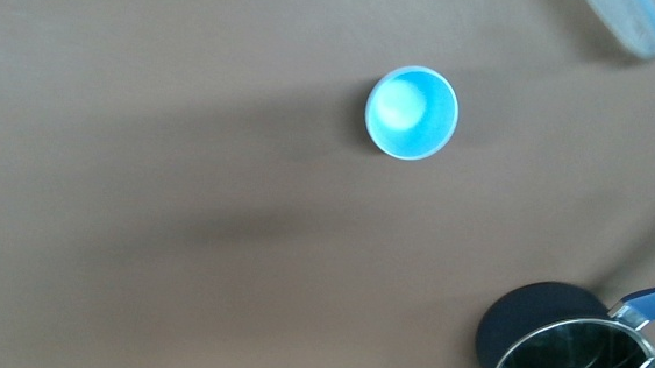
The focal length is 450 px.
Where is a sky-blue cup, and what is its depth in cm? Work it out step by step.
Location: (413, 105)
Edge pixels: (411, 66), (411, 160)
Apparent size = 160 - 66 = 94 px
True size: about 8.4 cm
Distance from the camera = focal length * true size / apparent size = 450 * 8.4 / 94 = 40.2 cm
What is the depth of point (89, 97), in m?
0.469
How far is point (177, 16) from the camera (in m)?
0.431
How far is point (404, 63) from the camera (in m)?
0.434
